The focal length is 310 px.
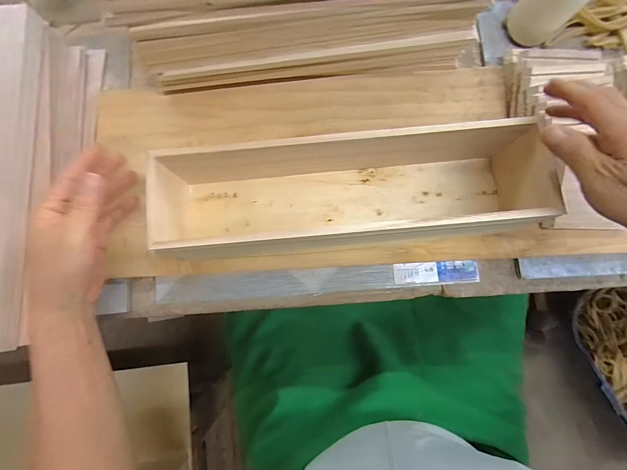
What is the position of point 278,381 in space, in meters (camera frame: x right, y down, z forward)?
(-0.047, 0.198, 0.424)

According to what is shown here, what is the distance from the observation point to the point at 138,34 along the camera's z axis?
327 millimetres

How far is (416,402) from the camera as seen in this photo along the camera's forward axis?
0.384 m

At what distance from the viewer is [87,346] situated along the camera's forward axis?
0.280 meters

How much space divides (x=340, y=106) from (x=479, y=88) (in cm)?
18.6

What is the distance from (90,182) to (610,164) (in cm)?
42.1

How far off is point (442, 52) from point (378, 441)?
0.452m

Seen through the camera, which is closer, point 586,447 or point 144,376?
point 144,376

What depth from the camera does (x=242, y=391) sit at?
0.449m

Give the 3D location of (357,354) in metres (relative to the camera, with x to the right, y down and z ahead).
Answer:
(0.065, 0.178, 0.466)

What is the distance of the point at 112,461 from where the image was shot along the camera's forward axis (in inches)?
10.97

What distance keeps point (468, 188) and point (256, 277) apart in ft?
0.925

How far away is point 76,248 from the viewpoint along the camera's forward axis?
0.863ft

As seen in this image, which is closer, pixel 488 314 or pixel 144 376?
pixel 488 314

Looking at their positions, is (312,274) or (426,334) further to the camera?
(426,334)

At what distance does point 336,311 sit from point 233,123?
13.36 inches

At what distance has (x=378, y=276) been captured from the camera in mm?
382

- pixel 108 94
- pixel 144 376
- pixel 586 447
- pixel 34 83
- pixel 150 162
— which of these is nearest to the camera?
pixel 150 162

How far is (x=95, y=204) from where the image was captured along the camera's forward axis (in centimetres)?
27.4

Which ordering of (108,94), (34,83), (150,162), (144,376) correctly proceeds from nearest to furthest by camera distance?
(150,162), (34,83), (108,94), (144,376)

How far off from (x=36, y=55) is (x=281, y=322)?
1.522 ft

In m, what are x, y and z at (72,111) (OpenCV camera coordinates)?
(-0.318, -0.163, 0.413)

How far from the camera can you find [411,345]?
0.478 m
